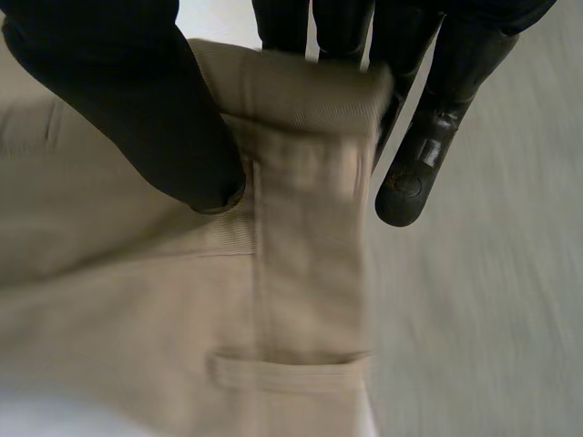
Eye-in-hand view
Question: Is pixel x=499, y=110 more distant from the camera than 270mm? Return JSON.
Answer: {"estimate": true}

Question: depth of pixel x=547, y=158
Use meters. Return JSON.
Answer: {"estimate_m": 0.501}

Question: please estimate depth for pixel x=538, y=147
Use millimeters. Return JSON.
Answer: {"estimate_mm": 505}

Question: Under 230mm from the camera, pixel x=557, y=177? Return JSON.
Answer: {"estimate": false}

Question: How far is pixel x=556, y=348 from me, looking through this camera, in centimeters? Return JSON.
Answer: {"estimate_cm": 50.2}

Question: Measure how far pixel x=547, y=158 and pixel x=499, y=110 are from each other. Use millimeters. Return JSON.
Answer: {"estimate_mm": 95}

